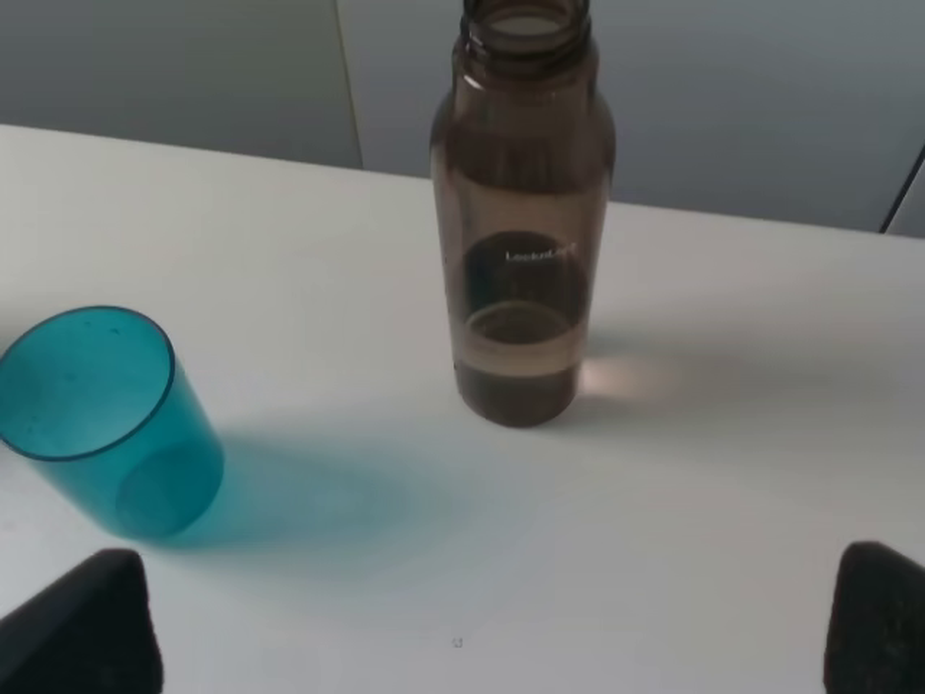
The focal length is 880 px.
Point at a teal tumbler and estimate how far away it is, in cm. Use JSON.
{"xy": [101, 408], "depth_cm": 40.8}
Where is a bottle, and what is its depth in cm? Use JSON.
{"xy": [522, 138], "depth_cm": 30.0}
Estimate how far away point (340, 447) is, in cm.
43.4
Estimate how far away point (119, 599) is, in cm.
10.7
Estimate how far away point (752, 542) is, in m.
0.404
